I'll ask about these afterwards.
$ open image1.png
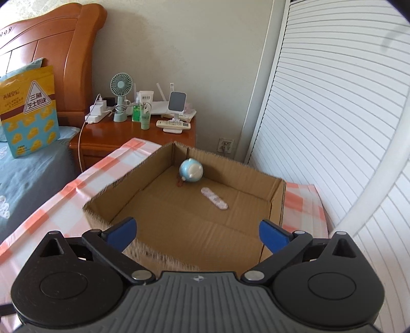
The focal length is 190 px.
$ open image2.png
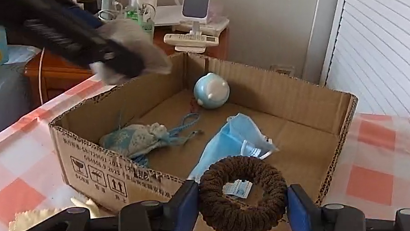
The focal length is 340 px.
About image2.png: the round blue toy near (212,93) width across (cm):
5
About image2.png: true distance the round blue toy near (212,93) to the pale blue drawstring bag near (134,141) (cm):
13
